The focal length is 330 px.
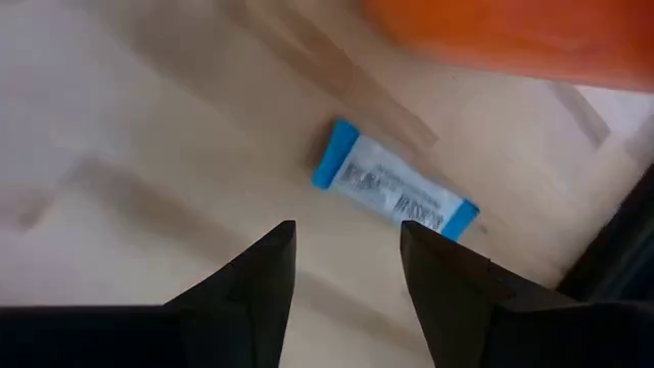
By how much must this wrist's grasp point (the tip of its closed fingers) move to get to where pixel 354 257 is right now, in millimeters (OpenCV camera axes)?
(6, 23, 78)

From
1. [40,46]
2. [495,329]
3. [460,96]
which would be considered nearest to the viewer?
[495,329]

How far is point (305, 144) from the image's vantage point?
0.542 ft

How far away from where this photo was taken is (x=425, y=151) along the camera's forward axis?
0.598ft

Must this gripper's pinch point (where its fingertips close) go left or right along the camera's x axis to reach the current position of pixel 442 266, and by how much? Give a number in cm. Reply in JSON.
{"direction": "right", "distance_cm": 1.8}

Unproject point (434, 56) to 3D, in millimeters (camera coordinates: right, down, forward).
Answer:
(55, -63, 166)

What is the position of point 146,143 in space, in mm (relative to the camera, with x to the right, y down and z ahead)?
(-80, -17, 147)

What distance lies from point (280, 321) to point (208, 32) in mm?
123

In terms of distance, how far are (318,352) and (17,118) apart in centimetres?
18.6

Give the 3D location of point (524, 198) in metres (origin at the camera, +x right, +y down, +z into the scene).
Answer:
(0.125, 0.010, 0.207)

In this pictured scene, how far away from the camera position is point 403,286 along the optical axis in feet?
0.657

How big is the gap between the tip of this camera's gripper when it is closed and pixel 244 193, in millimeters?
75

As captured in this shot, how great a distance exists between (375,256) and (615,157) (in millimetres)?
174

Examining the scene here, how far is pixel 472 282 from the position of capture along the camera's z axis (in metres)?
0.068

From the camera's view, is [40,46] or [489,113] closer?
[40,46]

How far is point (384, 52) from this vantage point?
0.538ft

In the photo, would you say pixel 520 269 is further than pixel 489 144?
Yes

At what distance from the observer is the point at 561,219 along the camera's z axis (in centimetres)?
21.8

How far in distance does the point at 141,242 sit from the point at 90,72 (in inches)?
3.05

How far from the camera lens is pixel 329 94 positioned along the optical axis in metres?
0.162

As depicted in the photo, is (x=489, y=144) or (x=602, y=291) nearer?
(x=489, y=144)

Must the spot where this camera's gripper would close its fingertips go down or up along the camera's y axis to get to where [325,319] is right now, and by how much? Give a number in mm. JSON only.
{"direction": "down", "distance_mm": 60}

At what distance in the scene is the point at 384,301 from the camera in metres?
0.200

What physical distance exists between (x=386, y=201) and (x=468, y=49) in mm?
85

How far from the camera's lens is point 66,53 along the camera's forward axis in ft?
0.435

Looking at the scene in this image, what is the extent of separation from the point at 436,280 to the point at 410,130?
109 mm

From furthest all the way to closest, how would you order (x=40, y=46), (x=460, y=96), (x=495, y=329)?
1. (x=460, y=96)
2. (x=40, y=46)
3. (x=495, y=329)
